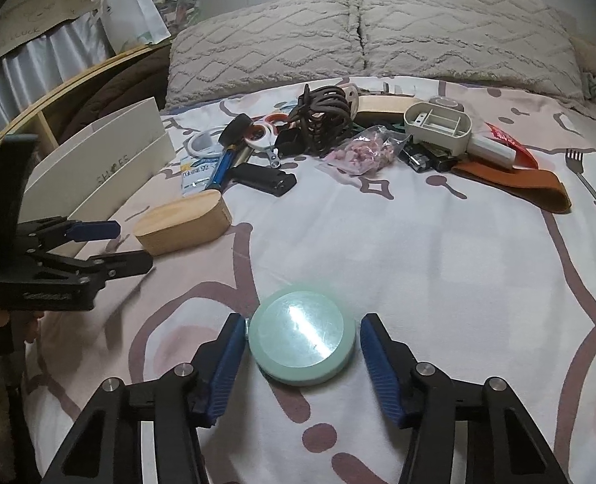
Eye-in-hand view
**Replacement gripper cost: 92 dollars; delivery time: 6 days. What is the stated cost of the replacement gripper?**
The replacement gripper costs 92 dollars.

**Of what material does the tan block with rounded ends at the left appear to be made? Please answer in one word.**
Wood

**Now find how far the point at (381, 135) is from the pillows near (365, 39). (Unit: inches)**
around 22.6 inches

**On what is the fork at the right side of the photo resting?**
A patterned cloth

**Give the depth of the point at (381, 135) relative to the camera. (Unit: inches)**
around 8.0 inches

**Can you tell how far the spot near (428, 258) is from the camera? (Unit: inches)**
around 5.2 inches

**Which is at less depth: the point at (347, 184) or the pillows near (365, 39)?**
the point at (347, 184)

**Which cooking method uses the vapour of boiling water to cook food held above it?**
Steaming

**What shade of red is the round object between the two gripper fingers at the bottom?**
It is pale green, not red.

